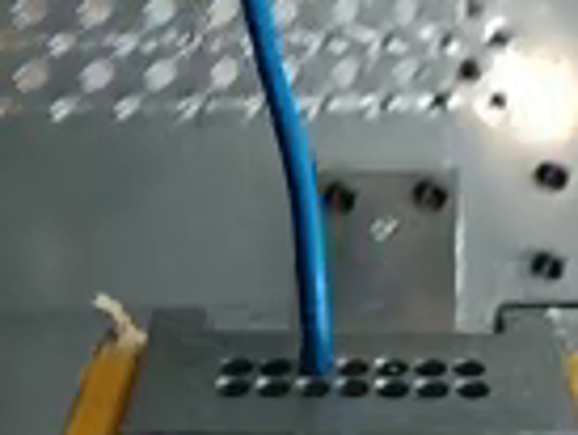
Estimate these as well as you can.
Operator: Depth of the point at (267,263) from the viewer?
Robot: roughly 41.7cm
Operator: What distance is the small grey holder block at (390,247) from the camera at?
Robot: roughly 41.5cm
Operator: the point at (31,183) further than 18cm from cam
Robot: yes
